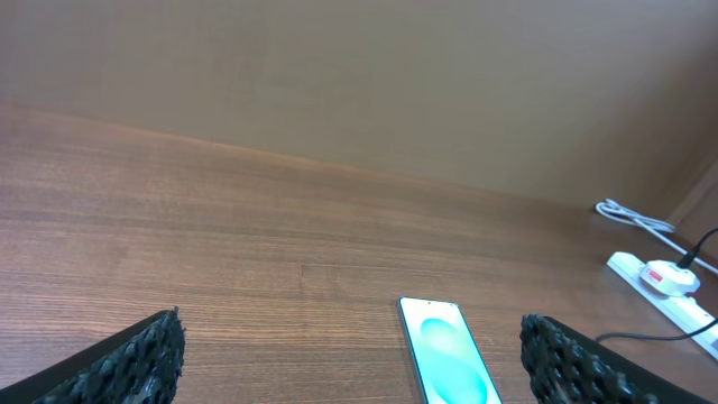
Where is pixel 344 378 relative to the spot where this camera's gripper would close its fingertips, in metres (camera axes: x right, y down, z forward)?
(-0.011, 0.106, 0.192)

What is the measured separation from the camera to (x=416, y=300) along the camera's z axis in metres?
0.383

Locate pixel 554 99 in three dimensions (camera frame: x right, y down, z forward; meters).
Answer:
(0.366, -0.195, 0.678)

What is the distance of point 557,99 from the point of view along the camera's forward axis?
2.228ft

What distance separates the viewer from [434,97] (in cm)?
62.7

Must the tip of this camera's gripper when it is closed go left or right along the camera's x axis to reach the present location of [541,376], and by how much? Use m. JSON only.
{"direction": "right", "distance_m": 0.046}

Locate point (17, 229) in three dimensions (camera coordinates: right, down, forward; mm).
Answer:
(-305, 24, 321)

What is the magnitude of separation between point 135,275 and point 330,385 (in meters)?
0.193

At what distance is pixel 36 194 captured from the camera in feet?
1.199

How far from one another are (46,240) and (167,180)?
0.154 meters

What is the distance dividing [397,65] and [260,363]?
0.480 metres

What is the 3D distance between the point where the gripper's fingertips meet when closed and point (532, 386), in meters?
0.049

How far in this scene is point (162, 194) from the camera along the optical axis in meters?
0.425

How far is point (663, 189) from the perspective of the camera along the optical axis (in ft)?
2.874

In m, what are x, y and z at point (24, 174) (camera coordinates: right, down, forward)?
(-0.361, -0.031, 0.387)

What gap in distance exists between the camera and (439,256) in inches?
19.02

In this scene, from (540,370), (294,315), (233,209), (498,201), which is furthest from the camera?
(498,201)

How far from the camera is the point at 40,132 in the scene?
1.521ft

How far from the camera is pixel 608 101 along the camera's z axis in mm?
705

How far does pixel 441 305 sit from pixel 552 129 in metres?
0.510

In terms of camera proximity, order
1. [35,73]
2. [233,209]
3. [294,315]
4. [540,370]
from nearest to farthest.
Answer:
[540,370] → [294,315] → [233,209] → [35,73]

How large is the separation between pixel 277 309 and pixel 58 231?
215mm

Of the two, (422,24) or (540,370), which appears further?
(422,24)

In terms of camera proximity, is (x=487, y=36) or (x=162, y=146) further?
(x=487, y=36)

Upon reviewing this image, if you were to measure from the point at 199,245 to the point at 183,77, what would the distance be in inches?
11.51

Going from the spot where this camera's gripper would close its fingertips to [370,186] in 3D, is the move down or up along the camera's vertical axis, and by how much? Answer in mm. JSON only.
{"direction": "up", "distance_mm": 61}

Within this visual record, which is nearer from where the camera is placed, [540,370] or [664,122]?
[540,370]
